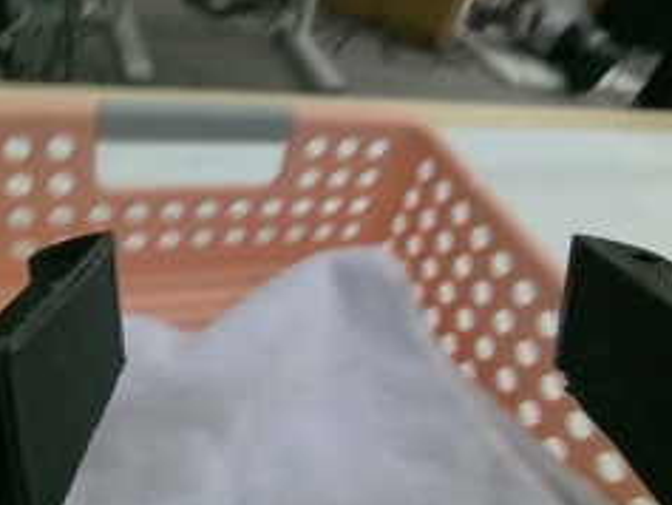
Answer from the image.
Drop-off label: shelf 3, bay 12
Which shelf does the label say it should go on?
Shelf 3
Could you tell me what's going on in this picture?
A gripper's two black fingers are held over a plastic basket with perforated sides that has a pale, soft-looking cloth in it, with a blurry floor and some equipment in the background.
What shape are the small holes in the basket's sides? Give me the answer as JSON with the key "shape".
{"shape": "round"}
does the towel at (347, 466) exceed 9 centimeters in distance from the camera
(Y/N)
Y
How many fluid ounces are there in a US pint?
There are 16 US fluid ounces in a US pint.
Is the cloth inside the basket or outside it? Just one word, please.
Inside
